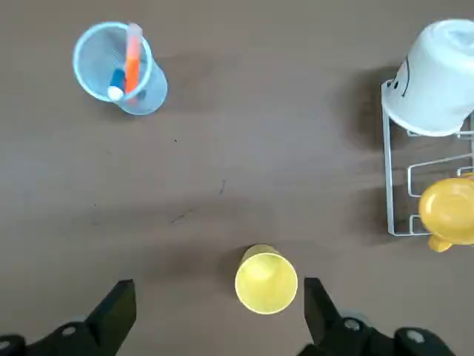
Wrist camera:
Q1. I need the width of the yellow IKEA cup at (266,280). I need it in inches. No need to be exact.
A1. 3 inches

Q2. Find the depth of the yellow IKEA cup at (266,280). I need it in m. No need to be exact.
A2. 0.40 meters

